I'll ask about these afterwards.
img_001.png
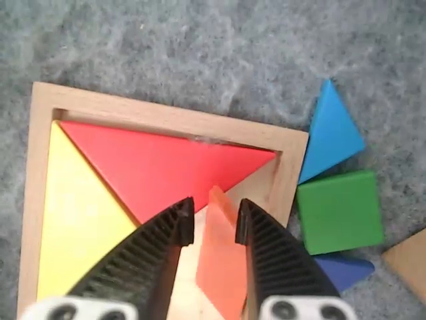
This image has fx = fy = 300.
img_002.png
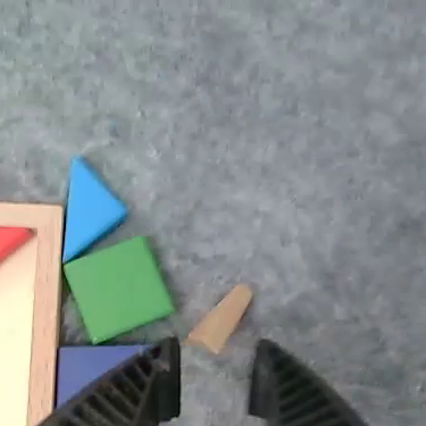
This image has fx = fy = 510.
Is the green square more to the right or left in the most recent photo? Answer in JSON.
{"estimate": "left"}
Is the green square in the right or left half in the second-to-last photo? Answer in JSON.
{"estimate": "right"}
